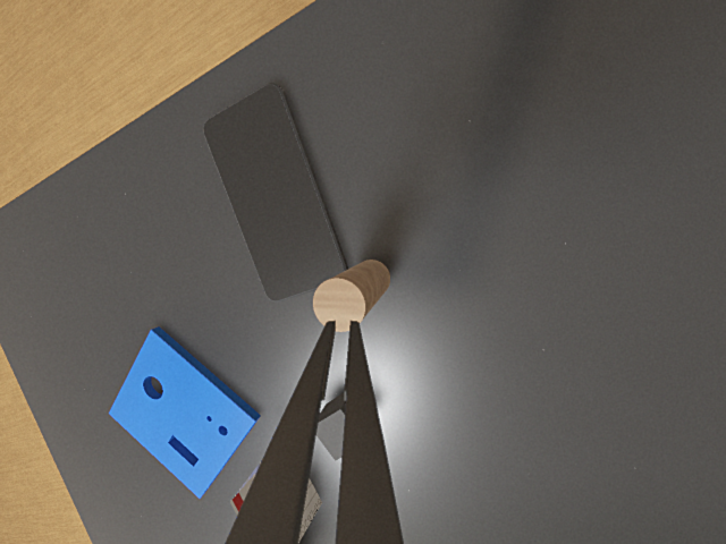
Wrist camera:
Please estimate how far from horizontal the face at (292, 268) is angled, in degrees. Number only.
0

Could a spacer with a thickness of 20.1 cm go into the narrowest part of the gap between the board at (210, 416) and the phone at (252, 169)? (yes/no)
No

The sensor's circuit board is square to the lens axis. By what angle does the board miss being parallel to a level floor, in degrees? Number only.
18

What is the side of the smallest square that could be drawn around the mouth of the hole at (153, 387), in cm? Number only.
2.5

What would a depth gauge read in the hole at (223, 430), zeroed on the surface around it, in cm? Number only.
0.7

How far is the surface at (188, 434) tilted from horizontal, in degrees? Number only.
0

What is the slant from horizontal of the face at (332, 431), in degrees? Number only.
0

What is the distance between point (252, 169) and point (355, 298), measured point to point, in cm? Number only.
14.9

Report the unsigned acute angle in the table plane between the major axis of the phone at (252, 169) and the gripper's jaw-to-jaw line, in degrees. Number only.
70

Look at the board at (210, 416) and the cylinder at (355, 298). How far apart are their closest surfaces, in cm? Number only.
15.9

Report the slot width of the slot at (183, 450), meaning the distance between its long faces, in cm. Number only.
1.3

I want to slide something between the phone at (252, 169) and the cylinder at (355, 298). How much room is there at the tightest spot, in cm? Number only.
0.4

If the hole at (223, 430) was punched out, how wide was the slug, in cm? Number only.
1.1

